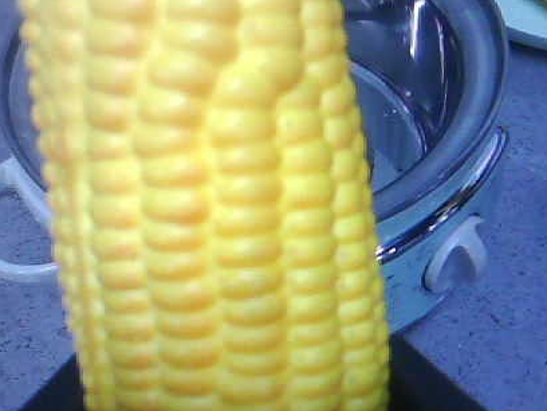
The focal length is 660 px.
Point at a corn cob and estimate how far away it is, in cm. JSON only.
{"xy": [196, 113], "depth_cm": 7.9}
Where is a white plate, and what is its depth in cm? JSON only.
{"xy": [518, 6], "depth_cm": 49.8}
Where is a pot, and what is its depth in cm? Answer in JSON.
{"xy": [422, 22], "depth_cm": 34.0}
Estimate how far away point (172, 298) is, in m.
0.081
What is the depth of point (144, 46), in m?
0.078
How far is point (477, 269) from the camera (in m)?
0.286
